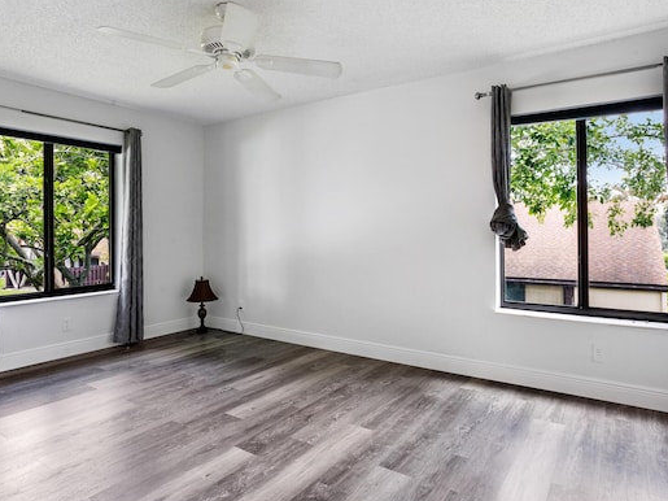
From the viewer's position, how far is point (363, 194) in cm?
426

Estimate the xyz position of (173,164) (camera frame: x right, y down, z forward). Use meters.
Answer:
(-1.90, -1.02, 5.31)

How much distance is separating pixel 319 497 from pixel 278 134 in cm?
379

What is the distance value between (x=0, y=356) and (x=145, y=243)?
1.68 meters

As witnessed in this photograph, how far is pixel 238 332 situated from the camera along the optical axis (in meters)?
5.29

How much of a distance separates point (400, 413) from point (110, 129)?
158 inches

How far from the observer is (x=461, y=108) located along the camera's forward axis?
3656 millimetres

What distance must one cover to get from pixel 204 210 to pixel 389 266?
2730 mm

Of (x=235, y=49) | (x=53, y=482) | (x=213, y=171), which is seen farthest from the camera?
(x=213, y=171)

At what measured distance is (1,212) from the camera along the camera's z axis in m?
4.02

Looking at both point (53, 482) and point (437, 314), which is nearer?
point (53, 482)

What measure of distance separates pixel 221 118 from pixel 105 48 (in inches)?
78.9

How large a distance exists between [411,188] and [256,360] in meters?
2.14

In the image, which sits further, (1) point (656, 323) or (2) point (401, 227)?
(2) point (401, 227)

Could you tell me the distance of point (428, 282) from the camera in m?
3.87

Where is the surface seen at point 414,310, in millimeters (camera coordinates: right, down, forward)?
(725, 541, 3957)

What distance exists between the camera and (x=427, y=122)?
3.84 metres

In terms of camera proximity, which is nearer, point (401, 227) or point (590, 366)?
point (590, 366)

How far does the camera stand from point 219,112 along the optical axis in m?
4.99

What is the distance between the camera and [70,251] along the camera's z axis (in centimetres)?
453

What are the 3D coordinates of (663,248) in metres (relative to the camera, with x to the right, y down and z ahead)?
(2.29, -0.01, 3.00)

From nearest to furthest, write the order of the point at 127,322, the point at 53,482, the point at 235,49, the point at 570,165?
the point at 53,482
the point at 235,49
the point at 570,165
the point at 127,322

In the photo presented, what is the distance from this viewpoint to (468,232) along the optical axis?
143 inches
